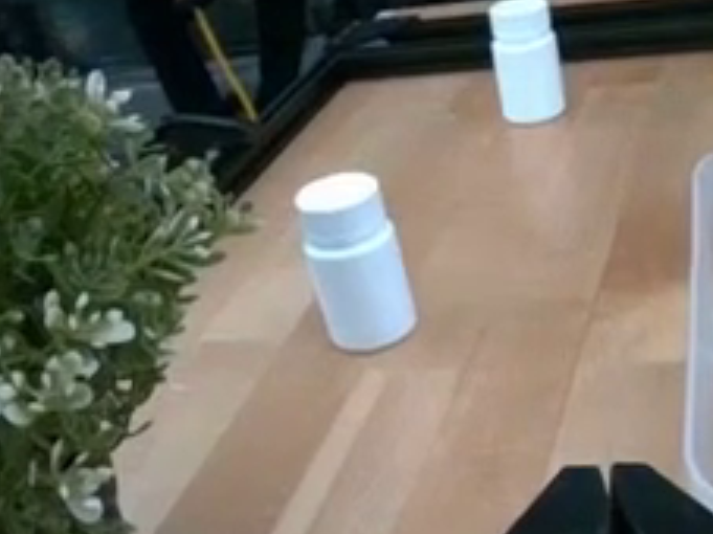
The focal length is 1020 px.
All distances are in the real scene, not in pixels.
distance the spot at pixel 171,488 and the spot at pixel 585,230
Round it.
24 cm
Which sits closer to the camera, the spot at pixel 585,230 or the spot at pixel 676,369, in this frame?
The spot at pixel 676,369
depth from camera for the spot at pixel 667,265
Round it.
47 cm
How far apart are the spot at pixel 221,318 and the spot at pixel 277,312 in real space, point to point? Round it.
3 cm
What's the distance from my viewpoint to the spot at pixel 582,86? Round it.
70 cm
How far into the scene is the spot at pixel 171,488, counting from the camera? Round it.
41 cm
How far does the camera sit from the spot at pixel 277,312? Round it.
52 cm
